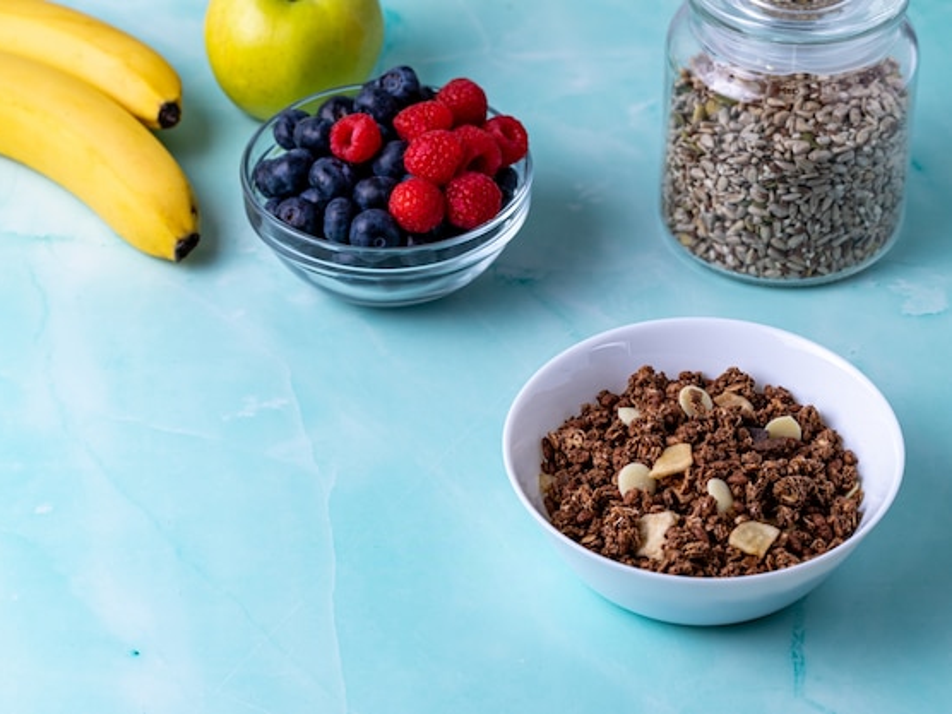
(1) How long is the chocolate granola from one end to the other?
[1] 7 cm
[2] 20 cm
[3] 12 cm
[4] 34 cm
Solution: 3
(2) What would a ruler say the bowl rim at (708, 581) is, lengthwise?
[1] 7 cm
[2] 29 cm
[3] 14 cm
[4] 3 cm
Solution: 3
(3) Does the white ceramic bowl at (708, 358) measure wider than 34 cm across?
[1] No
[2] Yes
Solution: 1
